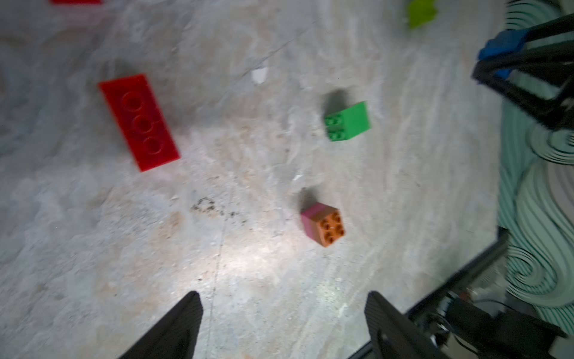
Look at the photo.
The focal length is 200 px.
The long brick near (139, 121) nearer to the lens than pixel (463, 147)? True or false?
true
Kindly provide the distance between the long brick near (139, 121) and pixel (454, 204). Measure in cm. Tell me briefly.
Close to 53 cm.
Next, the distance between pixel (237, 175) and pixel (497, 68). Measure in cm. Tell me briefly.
Close to 26 cm.
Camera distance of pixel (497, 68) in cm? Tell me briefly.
18 cm or so.
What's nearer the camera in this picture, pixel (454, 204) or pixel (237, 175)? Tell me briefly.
pixel (237, 175)
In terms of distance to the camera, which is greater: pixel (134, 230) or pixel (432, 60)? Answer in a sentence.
Pixel (432, 60) is the more distant one.
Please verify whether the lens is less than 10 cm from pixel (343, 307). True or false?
false
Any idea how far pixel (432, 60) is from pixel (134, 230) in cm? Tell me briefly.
approx 47 cm
